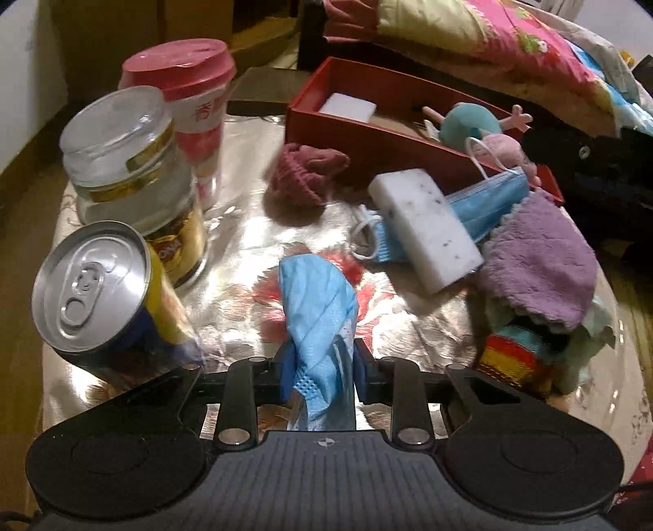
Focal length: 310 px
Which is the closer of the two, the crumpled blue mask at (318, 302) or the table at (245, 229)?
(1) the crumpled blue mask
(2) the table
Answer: 1
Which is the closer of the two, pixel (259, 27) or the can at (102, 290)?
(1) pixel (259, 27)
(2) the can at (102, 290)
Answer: 2
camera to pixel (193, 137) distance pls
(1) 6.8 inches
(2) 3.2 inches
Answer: 1
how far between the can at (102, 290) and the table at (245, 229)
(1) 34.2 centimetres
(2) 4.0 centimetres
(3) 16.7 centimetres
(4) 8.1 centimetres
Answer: 3
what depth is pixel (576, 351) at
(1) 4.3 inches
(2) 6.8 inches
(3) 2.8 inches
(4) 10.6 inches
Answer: 2
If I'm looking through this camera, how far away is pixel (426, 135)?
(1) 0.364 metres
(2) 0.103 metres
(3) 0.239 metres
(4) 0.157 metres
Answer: 1
